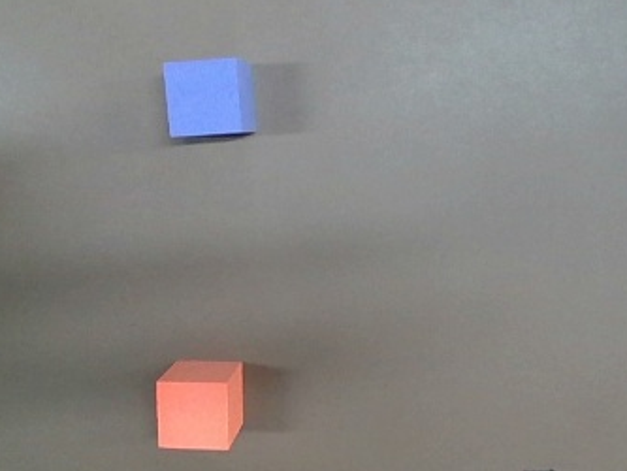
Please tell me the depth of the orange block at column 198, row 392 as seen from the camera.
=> Somewhere near 61.8 centimeters.
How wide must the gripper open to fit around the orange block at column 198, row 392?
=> 7.2 centimeters wide.
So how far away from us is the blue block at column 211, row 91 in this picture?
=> 58.1 centimeters.
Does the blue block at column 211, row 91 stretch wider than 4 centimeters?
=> yes
